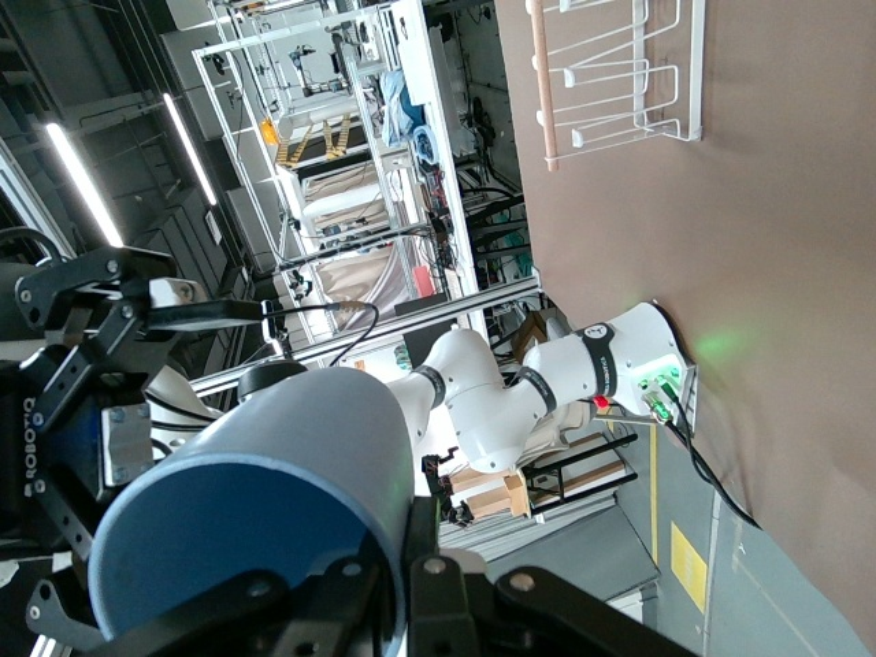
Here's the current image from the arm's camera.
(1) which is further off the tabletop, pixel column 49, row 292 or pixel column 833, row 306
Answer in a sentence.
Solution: Of pixel column 49, row 292 and pixel column 833, row 306, pixel column 49, row 292 is higher.
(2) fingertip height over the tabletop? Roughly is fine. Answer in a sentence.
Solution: The fingertips are 455 mm off the tabletop.
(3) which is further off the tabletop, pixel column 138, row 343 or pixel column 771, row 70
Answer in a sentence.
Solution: Of pixel column 138, row 343 and pixel column 771, row 70, pixel column 138, row 343 is higher.
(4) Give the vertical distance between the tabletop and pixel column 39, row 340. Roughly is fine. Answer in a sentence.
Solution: Pixel column 39, row 340 is 606 mm above the tabletop.
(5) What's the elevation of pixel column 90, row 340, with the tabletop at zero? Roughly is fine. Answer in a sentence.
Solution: Measured up from the tabletop, pixel column 90, row 340 is at 576 mm.
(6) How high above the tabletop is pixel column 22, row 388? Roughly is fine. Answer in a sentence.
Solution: Relative to the tabletop, the height of pixel column 22, row 388 is 615 mm.
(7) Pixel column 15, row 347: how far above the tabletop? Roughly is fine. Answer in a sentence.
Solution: Measured up from the tabletop, pixel column 15, row 347 is at 612 mm.
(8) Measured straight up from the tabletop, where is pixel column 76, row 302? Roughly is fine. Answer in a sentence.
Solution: Measured up from the tabletop, pixel column 76, row 302 is at 583 mm.
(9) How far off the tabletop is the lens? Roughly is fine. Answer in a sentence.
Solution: The camera is 439 mm above the tabletop.
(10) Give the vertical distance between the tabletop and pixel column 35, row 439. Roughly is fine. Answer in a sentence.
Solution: Measured up from the tabletop, pixel column 35, row 439 is at 615 mm.
